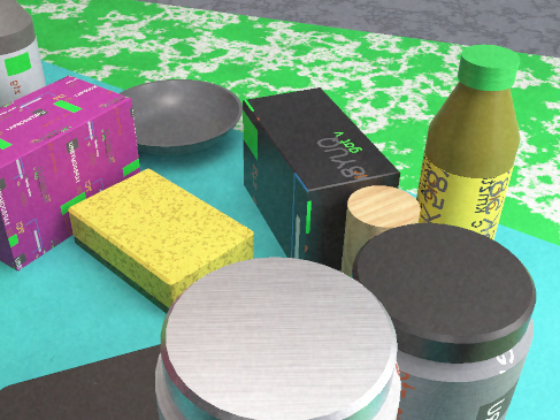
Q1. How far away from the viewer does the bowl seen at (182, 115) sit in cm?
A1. 62.7

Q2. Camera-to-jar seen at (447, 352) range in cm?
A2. 26.3

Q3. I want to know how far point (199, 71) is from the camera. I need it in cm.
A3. 71.2

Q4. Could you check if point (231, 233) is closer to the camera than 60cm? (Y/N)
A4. Y

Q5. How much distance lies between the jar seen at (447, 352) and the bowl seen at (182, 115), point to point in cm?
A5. 41.8

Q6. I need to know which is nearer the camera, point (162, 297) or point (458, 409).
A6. point (458, 409)

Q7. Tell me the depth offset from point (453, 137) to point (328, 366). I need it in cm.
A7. -17.7

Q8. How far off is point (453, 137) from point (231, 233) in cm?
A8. 14.9

